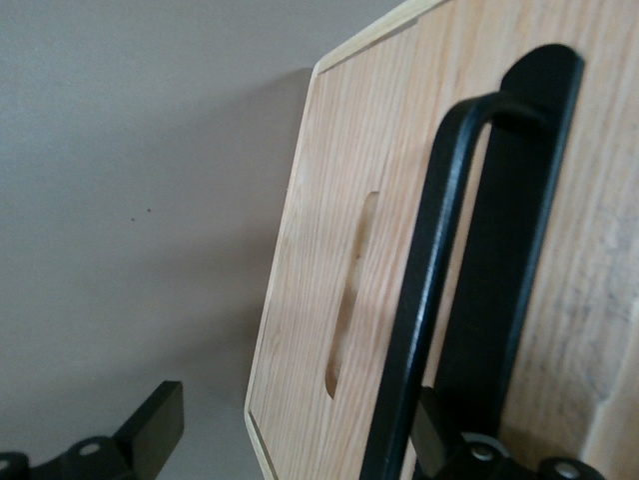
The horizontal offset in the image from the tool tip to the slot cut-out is 28 millimetres right.
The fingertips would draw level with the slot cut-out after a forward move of 60 millimetres.
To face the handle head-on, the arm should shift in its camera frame up.
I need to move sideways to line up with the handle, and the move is 39 millimetres right.
